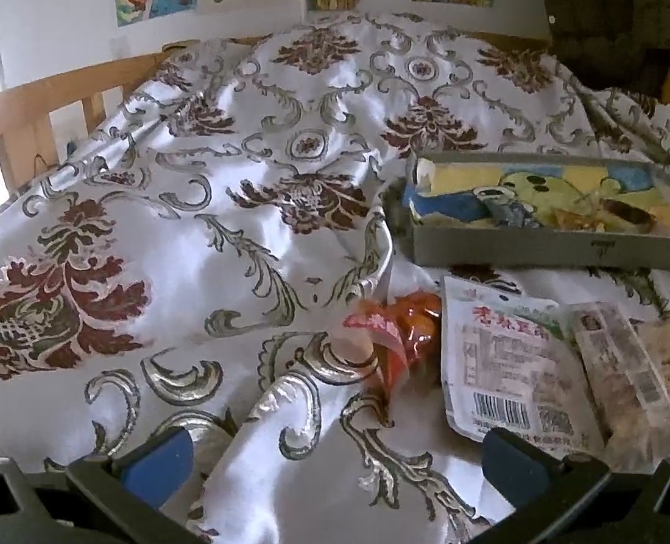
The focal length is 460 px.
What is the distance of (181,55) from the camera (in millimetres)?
958

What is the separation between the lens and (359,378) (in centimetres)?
22.5

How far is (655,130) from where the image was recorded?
0.592 metres

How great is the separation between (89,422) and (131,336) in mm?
84

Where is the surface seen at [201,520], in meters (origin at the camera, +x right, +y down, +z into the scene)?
(-0.052, 0.094, 0.149)

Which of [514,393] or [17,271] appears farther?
[17,271]

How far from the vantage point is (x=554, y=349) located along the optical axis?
0.845 feet

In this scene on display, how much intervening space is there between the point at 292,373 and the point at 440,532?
100 mm

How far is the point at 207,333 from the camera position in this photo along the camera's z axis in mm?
286

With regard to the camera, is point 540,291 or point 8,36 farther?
point 8,36

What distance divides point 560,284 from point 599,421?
16.6 centimetres

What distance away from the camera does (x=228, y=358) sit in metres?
0.231

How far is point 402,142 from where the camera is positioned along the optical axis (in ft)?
2.192

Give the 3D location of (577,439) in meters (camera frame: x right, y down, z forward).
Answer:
(0.125, 0.083, 0.196)

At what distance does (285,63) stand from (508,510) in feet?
2.592

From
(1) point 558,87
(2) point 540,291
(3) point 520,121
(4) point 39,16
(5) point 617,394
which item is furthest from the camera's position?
(4) point 39,16

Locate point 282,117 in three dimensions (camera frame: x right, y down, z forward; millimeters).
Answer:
(-82, -243, 677)

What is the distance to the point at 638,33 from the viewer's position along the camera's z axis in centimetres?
66.7

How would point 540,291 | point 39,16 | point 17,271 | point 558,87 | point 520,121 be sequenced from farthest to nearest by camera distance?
point 39,16
point 558,87
point 520,121
point 540,291
point 17,271

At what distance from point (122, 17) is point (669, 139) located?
4.532 ft

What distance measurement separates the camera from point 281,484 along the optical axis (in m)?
0.182

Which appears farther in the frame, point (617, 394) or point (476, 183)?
point (476, 183)

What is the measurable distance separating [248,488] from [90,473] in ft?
0.351
